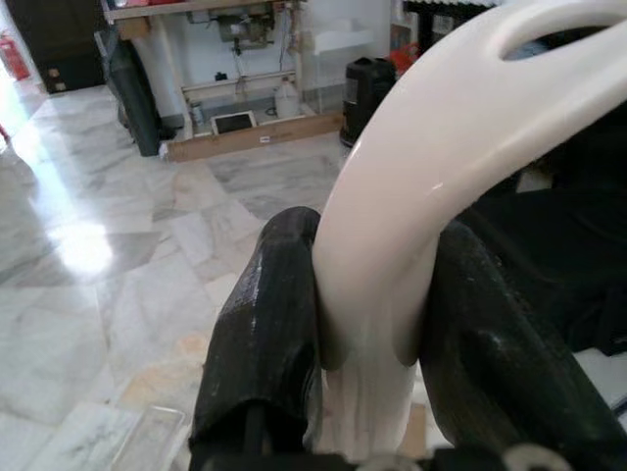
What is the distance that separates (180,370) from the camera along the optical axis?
3.385 feet

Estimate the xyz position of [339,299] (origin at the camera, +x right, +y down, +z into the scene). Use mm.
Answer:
(4, 12, 67)

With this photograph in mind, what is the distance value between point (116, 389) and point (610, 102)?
1162mm

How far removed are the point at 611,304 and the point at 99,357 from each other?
1292mm

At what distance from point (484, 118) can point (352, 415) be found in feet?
0.237

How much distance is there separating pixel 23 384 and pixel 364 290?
1.310 metres

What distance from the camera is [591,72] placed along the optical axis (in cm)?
8.1

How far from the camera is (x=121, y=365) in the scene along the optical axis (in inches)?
41.72

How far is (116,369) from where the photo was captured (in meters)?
1.053

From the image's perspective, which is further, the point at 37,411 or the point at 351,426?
the point at 37,411

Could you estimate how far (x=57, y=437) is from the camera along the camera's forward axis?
0.913 metres

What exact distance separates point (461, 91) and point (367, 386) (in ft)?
0.227

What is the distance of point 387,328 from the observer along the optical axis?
0.069 metres

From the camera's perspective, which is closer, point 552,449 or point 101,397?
point 552,449

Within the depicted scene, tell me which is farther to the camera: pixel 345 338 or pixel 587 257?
pixel 587 257

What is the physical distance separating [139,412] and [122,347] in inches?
9.05

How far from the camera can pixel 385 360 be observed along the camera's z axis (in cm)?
7.5

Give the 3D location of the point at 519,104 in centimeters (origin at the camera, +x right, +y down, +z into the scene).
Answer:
(4.5, -2.7, 8.7)

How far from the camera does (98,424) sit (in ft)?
3.046

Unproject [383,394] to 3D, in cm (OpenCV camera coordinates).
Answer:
(1.5, 3.5, 8.4)

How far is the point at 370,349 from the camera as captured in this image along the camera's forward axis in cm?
7.2
